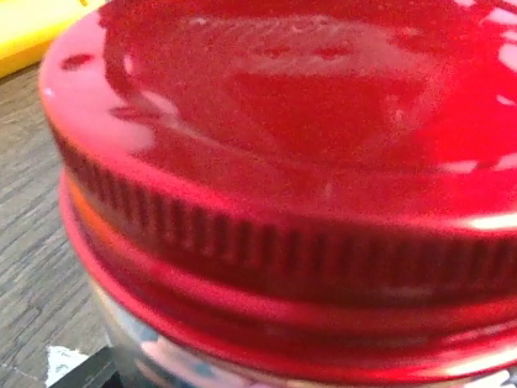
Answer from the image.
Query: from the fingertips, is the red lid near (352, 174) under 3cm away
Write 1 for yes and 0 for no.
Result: 0
